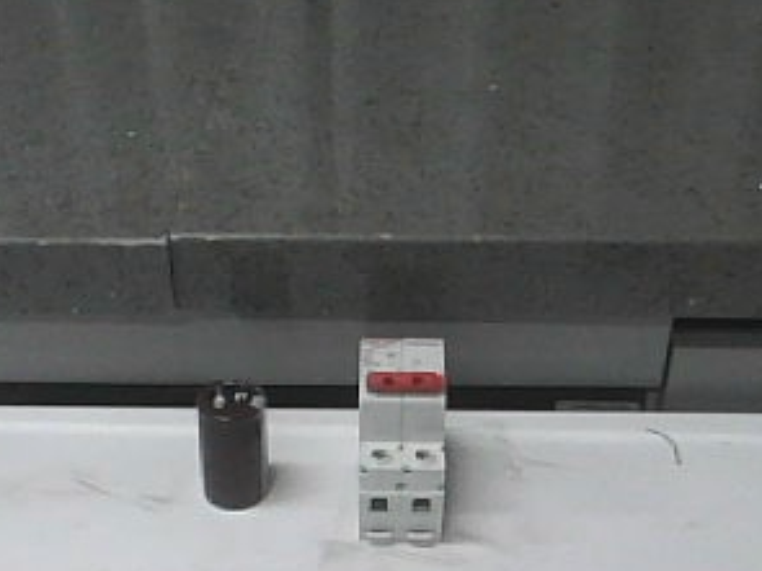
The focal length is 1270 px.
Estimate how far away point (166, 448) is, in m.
0.602
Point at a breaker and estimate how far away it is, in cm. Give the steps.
Position in the image: (401, 440)
Opposite edges: (401, 339), (401, 541)
Span in the image = 541 - 339 = 202 px
Real span ≈ 8.6 cm
Distance = focal length × real span / span in the image = 1270 × 8.6 / 202 = 54.1 cm
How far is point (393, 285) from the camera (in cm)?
56.9
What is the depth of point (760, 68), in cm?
67.6
